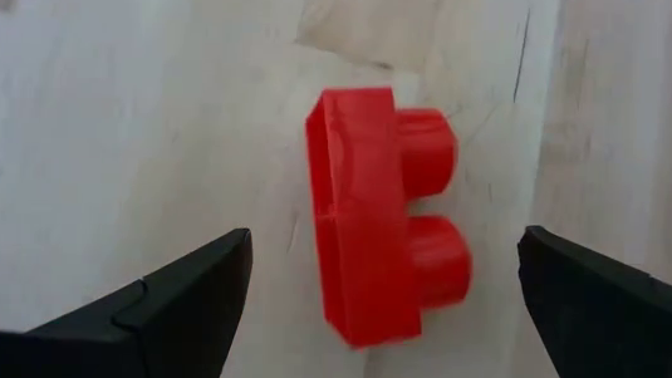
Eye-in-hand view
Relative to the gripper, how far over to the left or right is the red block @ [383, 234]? 0.1 centimeters to the left
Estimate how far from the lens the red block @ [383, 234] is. approx. 9.8 centimeters
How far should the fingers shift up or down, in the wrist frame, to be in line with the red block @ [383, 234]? 0.8 centimeters up
